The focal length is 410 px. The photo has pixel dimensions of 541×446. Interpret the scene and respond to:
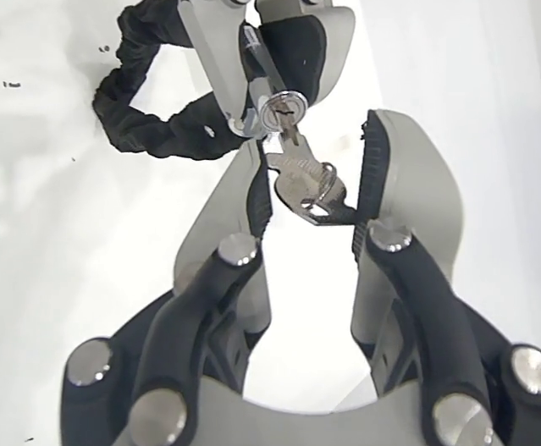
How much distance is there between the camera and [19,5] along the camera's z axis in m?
0.336

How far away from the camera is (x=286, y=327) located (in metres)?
0.555

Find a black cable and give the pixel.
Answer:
(132,116)

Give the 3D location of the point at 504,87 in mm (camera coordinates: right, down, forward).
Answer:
(1172, -667, 1851)

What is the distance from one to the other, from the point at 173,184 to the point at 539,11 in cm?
254.7

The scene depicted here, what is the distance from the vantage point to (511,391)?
68 mm

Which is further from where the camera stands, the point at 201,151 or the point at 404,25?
the point at 404,25

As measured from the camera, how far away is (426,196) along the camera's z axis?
9.6cm

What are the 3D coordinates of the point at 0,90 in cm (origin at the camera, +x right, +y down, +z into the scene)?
(-22.7, -11.0, 34.5)

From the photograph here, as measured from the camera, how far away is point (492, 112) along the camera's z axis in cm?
181.6

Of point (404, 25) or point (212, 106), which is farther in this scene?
point (404, 25)

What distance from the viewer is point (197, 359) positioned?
0.247ft

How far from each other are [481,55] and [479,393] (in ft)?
6.734

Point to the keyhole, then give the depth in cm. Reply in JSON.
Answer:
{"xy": [283, 104], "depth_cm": 14.6}

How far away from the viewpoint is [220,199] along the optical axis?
10.7cm

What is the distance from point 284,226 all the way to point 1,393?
12.24 inches

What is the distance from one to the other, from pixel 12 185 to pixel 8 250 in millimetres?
55

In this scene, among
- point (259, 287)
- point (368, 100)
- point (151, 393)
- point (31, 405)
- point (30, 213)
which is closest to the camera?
point (151, 393)

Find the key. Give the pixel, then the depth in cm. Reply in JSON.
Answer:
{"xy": [303, 174], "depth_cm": 11.7}

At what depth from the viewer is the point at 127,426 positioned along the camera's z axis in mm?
68
